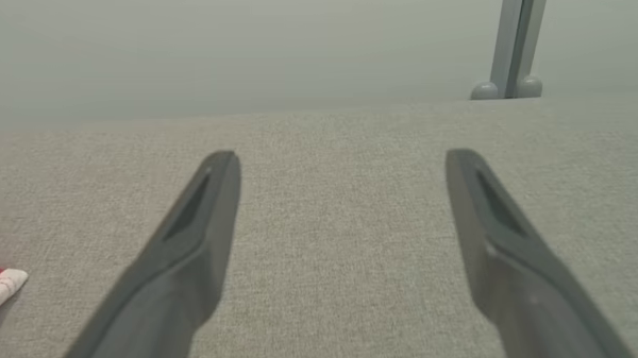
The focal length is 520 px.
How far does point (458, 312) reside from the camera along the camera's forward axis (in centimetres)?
25.2

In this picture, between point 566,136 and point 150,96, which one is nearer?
point 566,136

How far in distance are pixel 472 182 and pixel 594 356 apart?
37 mm

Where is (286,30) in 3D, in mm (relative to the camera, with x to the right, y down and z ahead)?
(-42, -198, 683)

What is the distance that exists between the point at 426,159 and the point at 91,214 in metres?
0.220

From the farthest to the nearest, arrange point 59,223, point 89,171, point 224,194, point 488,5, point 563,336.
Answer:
1. point 488,5
2. point 89,171
3. point 59,223
4. point 224,194
5. point 563,336

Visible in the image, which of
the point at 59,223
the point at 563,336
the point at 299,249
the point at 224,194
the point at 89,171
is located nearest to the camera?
the point at 563,336

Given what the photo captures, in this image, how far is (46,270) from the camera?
0.963 feet

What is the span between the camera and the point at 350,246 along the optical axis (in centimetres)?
29.3

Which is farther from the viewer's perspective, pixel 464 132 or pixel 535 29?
pixel 535 29

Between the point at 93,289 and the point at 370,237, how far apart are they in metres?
0.148

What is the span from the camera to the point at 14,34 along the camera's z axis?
665 millimetres

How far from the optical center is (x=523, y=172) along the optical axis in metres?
0.342

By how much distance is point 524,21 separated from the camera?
0.707 m

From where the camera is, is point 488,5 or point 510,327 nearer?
point 510,327

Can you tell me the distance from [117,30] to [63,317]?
1.628 feet

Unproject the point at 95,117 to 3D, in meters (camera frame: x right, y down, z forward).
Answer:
(-0.308, -0.087, 0.739)

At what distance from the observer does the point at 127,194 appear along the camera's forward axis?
1.140ft

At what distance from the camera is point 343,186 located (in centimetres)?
34.1

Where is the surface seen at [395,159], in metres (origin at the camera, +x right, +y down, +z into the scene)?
(0.054, -0.014, 0.367)

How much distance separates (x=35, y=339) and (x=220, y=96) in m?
0.514

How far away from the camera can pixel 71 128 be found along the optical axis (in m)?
0.447

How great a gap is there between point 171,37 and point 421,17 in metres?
0.332
